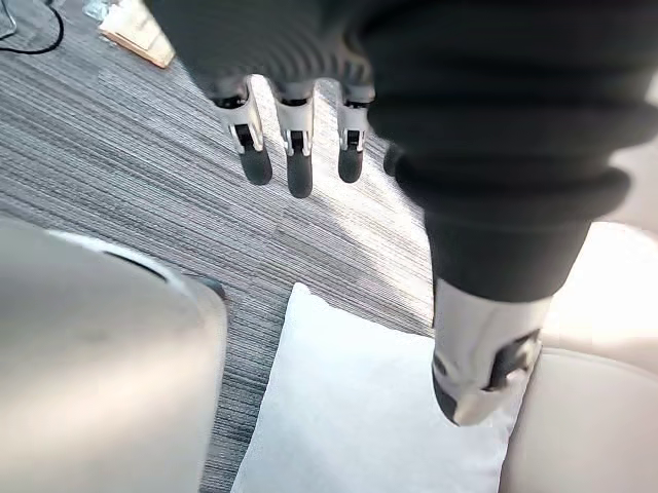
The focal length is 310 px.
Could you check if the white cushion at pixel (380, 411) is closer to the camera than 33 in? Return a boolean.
true
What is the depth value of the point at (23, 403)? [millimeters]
The depth is 89 mm.
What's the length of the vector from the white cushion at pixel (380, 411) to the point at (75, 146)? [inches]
Roughly 22.2 in.
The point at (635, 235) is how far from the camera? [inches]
The point at (635, 235) sits about 16.2 in away.
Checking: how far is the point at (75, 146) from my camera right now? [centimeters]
Roughly 45.3 cm from the viewpoint.
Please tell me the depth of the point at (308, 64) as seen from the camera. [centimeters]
The point at (308, 64) sits about 6.7 cm away.
